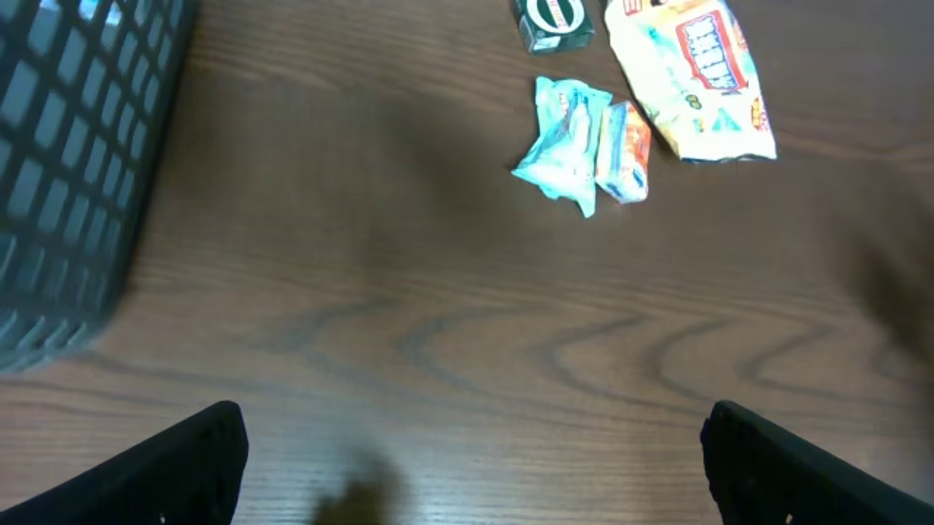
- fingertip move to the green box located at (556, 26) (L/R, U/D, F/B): 8.0 cm to the right, 7.6 cm up and 41.8 cm forward.
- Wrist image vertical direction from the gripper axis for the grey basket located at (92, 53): Up.
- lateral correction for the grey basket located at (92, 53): Left.
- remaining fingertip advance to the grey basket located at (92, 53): 20.2 cm.
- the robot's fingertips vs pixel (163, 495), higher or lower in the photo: Higher.
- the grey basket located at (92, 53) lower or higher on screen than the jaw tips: Higher.
